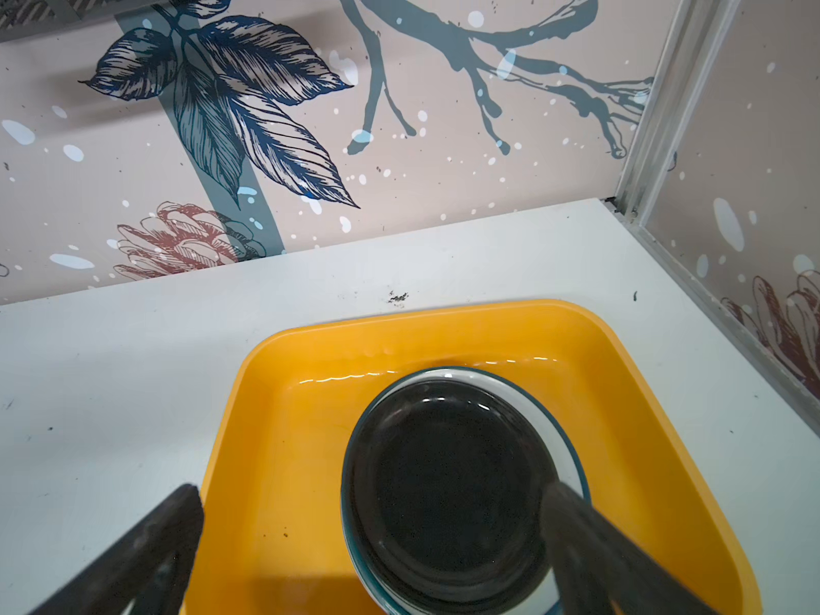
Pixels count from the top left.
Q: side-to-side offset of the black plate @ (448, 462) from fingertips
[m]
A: 0.059 to the right
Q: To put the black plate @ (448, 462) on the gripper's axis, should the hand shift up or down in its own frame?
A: down
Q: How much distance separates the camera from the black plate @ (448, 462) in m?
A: 0.272
